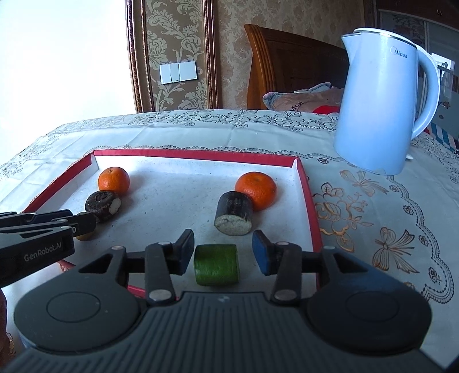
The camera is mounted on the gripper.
[INFO] the dark cut cylinder at (235, 209) width (real): 3.2 centimetres
[INFO] farther from lens, the glossy white kettle or the dark cut cylinder at (235, 209): the glossy white kettle
